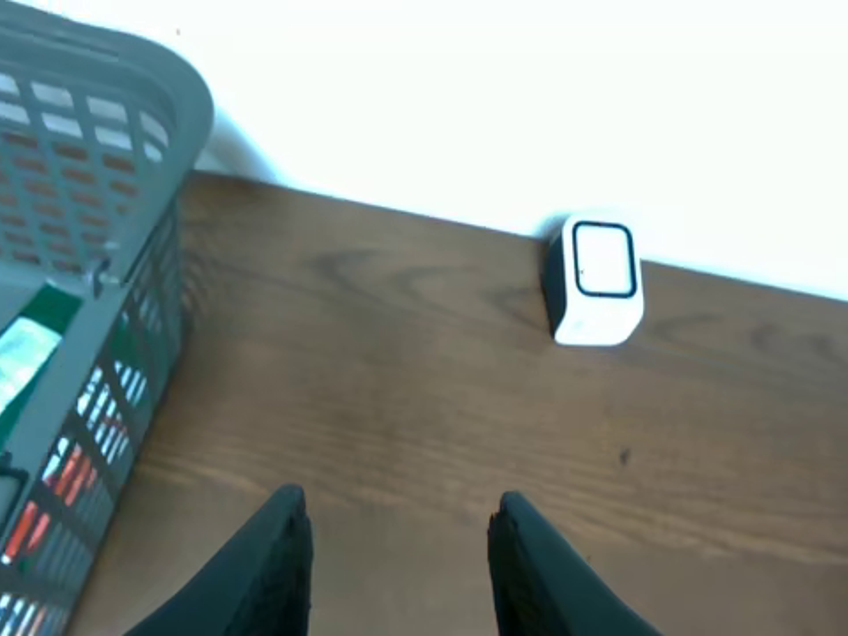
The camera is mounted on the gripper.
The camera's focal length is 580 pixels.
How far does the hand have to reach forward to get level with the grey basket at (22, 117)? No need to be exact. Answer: roughly 33 cm
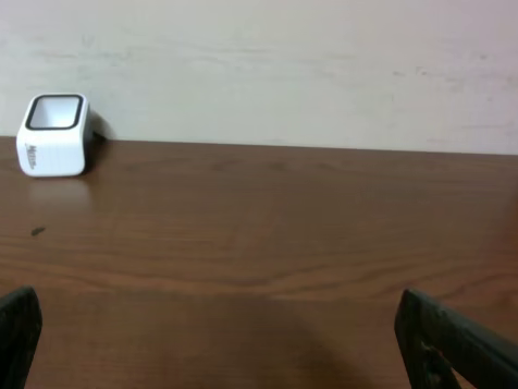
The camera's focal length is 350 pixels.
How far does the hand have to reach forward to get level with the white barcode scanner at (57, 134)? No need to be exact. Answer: roughly 39 cm
